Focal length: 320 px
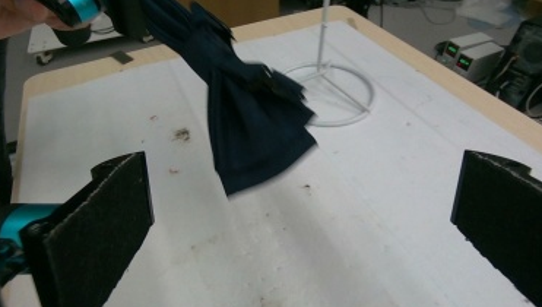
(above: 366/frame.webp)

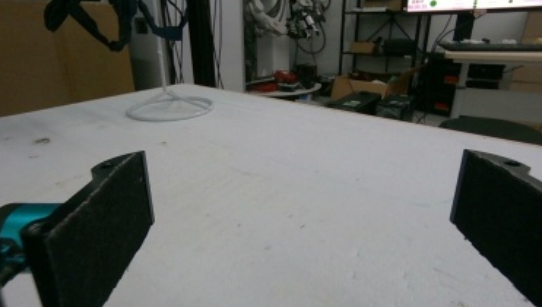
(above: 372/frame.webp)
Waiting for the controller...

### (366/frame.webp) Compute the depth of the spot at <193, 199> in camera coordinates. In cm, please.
approximately 30.3 centimeters

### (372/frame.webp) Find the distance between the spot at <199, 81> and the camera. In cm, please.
approximately 143.8 centimeters

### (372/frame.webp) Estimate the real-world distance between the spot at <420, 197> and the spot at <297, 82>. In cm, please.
approximately 296.2 centimeters

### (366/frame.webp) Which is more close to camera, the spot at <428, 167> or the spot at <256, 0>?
the spot at <428, 167>

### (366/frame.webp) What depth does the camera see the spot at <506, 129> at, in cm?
approximately 37.6 centimeters

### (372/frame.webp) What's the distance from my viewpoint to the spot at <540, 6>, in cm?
approximately 133.9 centimeters

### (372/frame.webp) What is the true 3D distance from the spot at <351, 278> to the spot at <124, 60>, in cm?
approximately 200.2 centimeters

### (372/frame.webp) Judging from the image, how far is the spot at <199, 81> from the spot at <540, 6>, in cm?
approximately 149.2 centimeters

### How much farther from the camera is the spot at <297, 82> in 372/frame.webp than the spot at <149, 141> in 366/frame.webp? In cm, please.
276.3 centimeters

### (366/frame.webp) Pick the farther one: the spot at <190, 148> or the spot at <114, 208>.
the spot at <190, 148>

